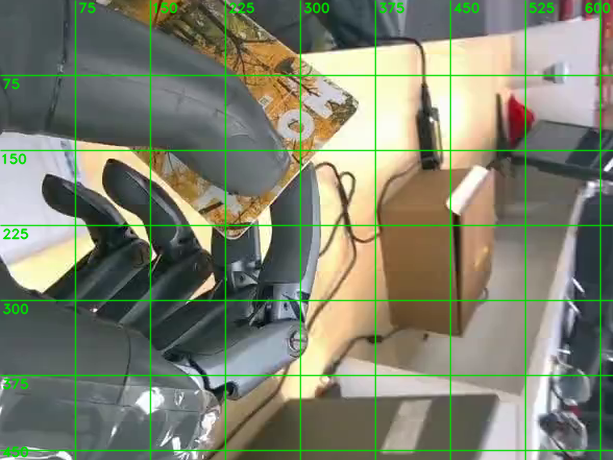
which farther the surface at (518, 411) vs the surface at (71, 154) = the surface at (518, 411)
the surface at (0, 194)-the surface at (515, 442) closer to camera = the surface at (0, 194)
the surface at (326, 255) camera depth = 59 cm
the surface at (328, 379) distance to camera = 62 cm
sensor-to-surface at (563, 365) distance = 56 cm
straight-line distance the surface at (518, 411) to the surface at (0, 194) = 49 cm
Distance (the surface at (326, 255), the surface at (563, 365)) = 31 cm
